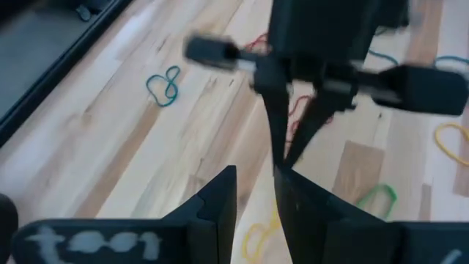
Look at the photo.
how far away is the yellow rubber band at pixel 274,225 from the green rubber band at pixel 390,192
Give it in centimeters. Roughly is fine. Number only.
14
